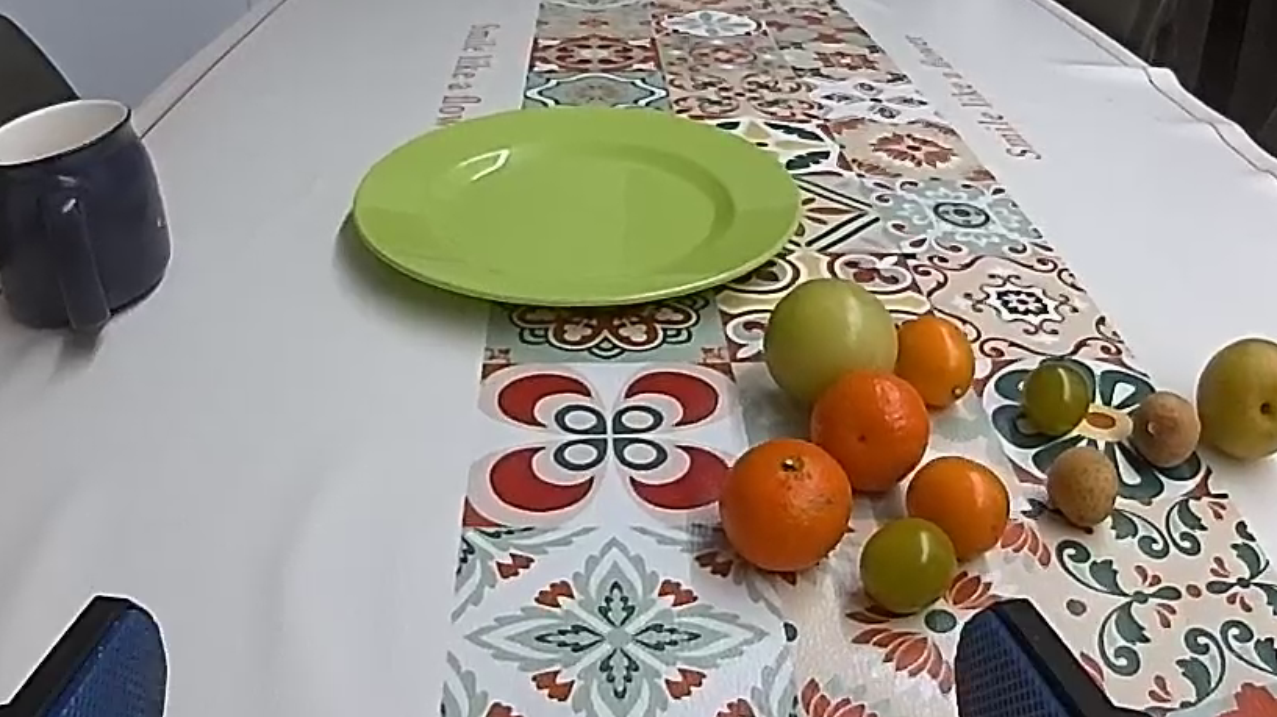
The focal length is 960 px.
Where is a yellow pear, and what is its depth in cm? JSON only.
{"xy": [1251, 399], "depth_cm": 29.7}
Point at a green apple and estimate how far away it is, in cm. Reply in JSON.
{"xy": [829, 339], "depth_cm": 32.7}
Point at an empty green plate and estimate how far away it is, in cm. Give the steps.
Location: (574, 205)
Opposite edges: (354, 202), (798, 212)
Size in the image = sqrt((798 - 354)**2 + (212 - 202)**2) = 444 px
True size ~ 21.4 cm
Distance = focal length * true size / size in the image = 960 * 21.4 / 444 = 46.3 cm
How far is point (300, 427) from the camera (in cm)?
34.9
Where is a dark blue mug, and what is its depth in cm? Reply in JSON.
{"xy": [71, 208], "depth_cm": 36.0}
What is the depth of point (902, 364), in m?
0.347
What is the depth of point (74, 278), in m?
0.368
